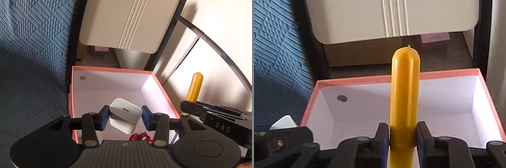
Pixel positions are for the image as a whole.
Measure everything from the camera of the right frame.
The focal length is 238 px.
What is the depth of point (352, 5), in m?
0.380
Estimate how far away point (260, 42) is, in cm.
42.1
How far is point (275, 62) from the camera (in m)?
0.448
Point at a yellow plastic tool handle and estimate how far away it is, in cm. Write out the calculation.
Pixel: (403, 117)
Edge pixels: (389, 119), (416, 120)
Span in the image = √((416 − 389)² + (120 − 119)²) = 27 px
True span ≈ 1.4 cm
Distance from the camera = focal length × true span ÷ span in the image = 238 × 1.4 ÷ 27 = 12.3 cm
